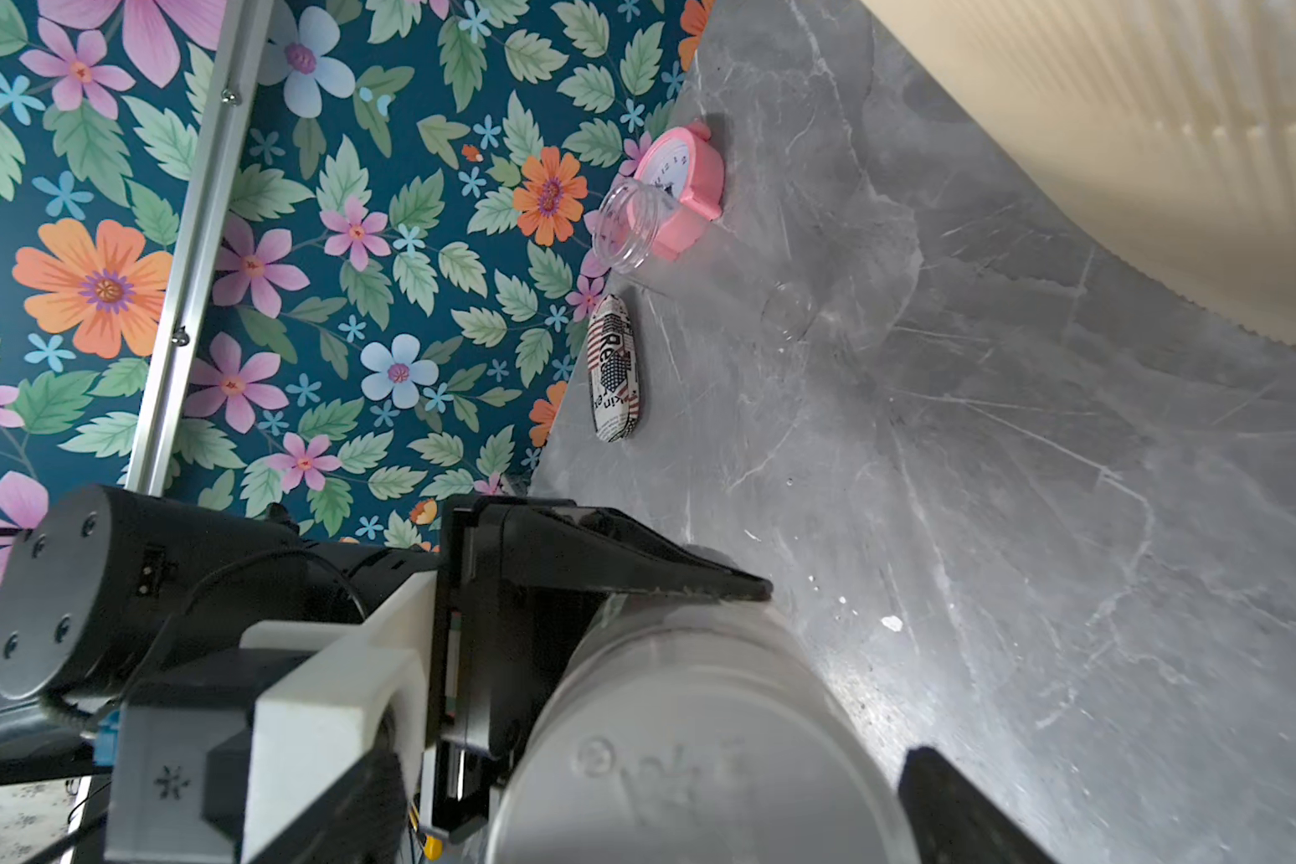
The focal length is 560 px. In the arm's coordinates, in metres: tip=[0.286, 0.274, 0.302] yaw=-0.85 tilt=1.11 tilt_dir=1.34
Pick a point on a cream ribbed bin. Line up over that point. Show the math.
Cream ribbed bin: pixel (1196, 103)
Going straight down, the gripper lands at: (637, 779)
Gap right in the picture ≈ 0.090 m
Gap up in the picture ≈ 0.113 m
Picture right, in the arm's axes = (cos(yaw), sin(yaw)) = (cos(-0.85), sin(-0.85)) = (0.660, -0.751)
Picture up, in the arm's axes = (-sin(yaw), cos(yaw)) = (0.751, 0.660)
Move = gap right × picture right + gap up × picture up = 0.090 × (0.660, -0.751) + 0.113 × (0.751, 0.660) = (0.144, 0.007) m
Goal = tip + move = (0.286, 0.274) + (0.144, 0.007) = (0.430, 0.281) m
Distance to move = √(0.144² + 0.007²) = 0.144 m
Lined up to begin with (within 0.02 m)? 0.144 ≥ 0.02, so no
